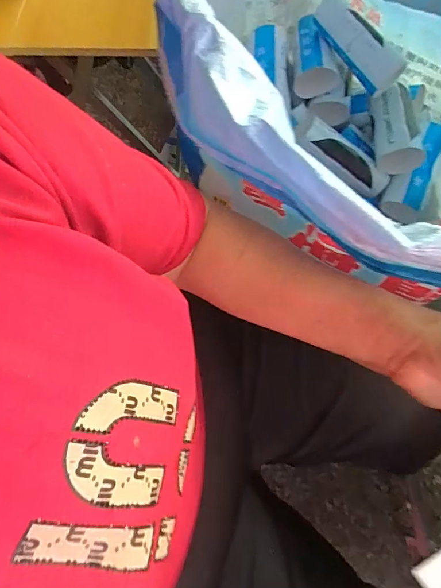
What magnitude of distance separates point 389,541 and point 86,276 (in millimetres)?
862

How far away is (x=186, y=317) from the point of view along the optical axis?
208mm

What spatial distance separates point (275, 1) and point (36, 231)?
0.458m

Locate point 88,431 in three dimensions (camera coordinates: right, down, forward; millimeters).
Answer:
(-51, 51, 150)

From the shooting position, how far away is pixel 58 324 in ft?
0.464

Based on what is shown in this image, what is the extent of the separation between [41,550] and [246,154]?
0.801ft

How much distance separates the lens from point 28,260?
0.440 ft

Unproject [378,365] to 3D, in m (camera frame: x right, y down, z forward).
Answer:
(0.108, 0.046, 0.254)

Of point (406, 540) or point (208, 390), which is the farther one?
point (406, 540)

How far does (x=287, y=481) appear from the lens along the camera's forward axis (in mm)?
800

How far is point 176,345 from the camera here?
196 millimetres

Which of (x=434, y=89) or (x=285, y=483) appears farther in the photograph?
(x=285, y=483)

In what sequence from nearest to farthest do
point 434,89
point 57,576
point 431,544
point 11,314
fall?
point 11,314
point 57,576
point 434,89
point 431,544

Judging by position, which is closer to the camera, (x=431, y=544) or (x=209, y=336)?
(x=209, y=336)

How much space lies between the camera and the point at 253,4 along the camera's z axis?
0.411 metres

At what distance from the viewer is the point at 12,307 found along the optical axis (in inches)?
5.18

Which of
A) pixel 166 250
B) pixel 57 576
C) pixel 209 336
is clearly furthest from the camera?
pixel 209 336

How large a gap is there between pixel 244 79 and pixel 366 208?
0.132m

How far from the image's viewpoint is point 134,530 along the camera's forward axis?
16.7 centimetres

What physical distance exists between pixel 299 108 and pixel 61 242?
39.2 centimetres

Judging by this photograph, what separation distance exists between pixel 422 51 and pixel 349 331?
39.1 cm

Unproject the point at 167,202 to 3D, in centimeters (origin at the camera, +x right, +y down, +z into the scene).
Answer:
(-3.4, -6.0, 22.7)

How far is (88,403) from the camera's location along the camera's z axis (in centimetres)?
15.0
